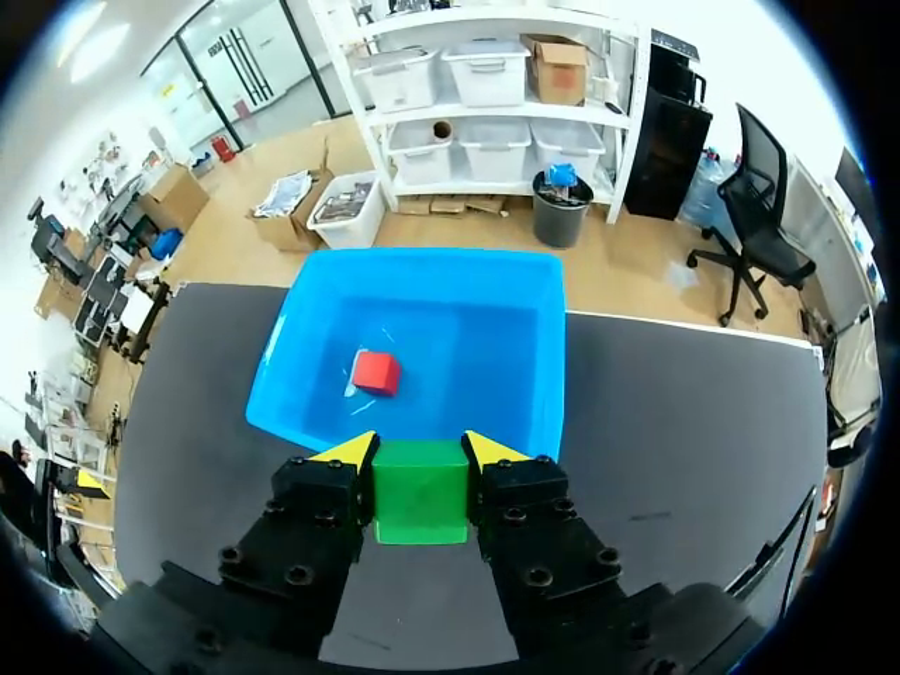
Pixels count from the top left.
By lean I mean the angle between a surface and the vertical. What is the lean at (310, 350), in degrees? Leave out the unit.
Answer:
7
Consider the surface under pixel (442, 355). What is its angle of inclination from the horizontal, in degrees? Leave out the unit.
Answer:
2
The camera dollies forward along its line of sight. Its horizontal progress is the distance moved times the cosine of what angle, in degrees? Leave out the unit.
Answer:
63
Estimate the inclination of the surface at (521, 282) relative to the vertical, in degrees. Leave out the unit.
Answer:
2
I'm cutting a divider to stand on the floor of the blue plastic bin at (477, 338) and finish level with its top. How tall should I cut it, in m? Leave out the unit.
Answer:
0.070
